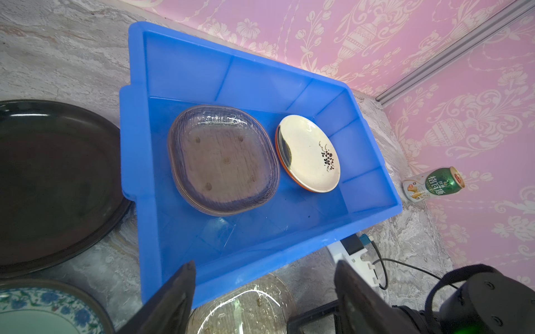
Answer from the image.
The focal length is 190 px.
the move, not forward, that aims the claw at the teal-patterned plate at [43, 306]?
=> 17.8 centimeters to the left and 7.7 centimeters down to line up with the teal-patterned plate at [43, 306].
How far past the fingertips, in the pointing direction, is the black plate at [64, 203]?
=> Around 8.4 centimeters to go.
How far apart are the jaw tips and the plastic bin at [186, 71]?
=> 23.4 centimeters, roughly.
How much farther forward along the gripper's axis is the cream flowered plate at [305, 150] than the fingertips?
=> I'd say 27.7 centimeters.
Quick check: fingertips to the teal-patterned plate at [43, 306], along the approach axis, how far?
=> Looks like 2.8 centimeters.
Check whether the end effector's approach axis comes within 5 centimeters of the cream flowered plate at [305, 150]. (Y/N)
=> N.
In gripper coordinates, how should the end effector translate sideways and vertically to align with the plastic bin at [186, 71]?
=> In the gripper's own frame, pointing the fingers straight at the plastic bin at [186, 71] calls for a shift of 9.5 centimeters to the left and 7.9 centimeters up.
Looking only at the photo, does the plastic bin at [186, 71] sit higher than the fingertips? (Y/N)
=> Y.
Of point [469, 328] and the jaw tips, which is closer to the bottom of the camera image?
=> Point [469, 328] is nearer the bottom of the camera image than the jaw tips.
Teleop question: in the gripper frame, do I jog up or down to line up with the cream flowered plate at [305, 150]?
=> For pointing at the cream flowered plate at [305, 150], the required vertical shift in the gripper frame is down.
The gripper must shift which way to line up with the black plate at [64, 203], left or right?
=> It's left for the black plate at [64, 203].
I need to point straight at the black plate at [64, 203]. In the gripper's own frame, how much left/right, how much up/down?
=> Aligning the claw with the black plate at [64, 203] in the gripper frame takes 18.9 centimeters to the left and 2.3 centimeters down.
